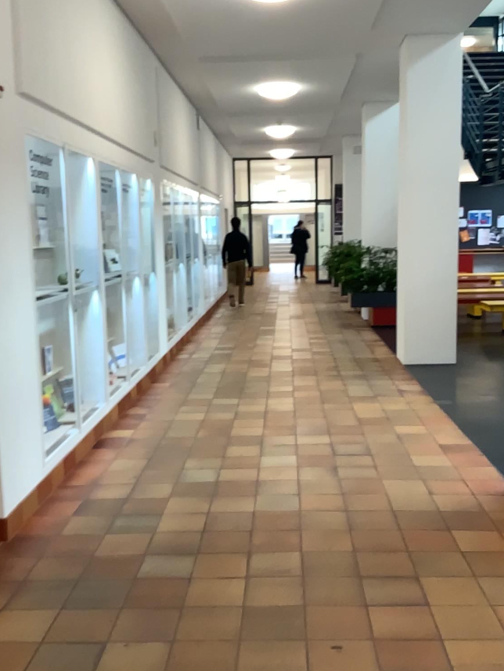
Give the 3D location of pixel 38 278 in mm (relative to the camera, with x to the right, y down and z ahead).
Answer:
(-1297, -349, 4430)

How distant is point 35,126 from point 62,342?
1403 millimetres

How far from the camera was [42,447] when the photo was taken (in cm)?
434

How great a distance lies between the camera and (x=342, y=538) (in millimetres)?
3587

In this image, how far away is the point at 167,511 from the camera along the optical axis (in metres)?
3.99

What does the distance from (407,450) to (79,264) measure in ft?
8.42

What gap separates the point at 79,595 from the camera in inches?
122

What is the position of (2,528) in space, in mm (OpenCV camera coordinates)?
(-1289, 993, 3770)

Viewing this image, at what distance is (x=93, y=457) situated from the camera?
16.2ft

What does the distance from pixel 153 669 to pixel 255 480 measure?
1.89 metres

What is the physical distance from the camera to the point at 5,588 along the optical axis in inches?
125

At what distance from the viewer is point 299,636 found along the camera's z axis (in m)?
2.75

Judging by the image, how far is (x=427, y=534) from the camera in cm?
360

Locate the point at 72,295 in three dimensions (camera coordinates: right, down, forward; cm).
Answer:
(-121, -27, 491)

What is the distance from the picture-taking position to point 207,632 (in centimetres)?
279

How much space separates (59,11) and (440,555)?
3.81 metres
